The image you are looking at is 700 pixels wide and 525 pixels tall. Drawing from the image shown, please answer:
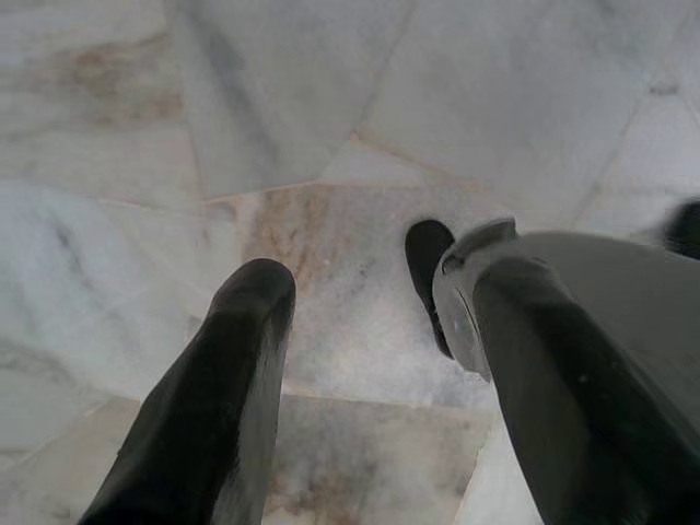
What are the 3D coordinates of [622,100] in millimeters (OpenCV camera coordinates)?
(357, -214, 569)

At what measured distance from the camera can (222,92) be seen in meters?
0.61

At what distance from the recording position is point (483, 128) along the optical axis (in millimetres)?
586

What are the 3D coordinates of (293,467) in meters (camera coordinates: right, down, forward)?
(-0.088, 0.315, 0.675)

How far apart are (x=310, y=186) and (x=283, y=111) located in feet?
0.36

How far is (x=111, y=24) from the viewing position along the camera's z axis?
2.009 ft

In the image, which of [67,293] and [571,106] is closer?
[571,106]

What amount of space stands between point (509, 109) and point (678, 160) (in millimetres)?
232

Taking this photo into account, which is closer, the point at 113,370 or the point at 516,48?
the point at 516,48

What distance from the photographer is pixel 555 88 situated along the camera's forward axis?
1.880ft

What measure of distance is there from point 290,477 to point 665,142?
0.71m

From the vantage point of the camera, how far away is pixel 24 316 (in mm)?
692

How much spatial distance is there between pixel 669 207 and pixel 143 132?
735mm

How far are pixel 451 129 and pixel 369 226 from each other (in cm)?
17.1

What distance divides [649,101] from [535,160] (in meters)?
0.16

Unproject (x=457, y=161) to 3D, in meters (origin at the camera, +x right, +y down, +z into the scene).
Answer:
(0.145, -0.138, 0.592)

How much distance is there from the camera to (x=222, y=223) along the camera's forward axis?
63.3cm

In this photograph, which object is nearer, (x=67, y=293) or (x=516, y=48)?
(x=516, y=48)

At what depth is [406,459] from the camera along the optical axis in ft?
2.14

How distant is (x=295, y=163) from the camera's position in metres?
0.61

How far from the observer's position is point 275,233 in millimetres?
627
